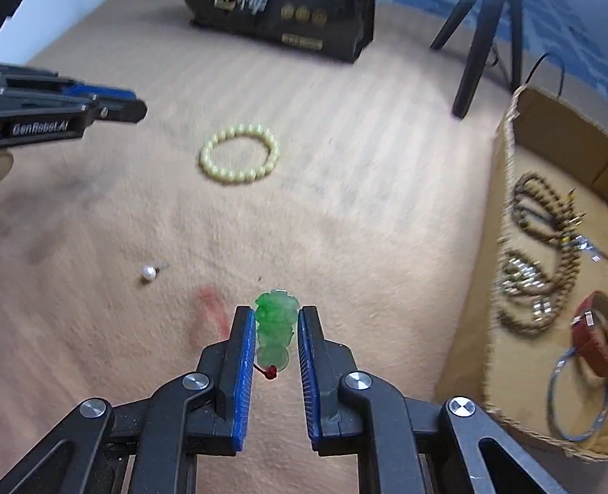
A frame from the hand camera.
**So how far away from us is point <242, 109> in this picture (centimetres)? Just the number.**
27.7

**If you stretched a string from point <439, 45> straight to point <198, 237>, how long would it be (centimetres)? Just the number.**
36.6

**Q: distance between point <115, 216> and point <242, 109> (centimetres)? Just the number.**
14.2

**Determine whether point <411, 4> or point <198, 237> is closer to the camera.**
point <198, 237>

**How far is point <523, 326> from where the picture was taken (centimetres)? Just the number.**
18.2

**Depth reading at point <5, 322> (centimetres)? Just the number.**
18.1

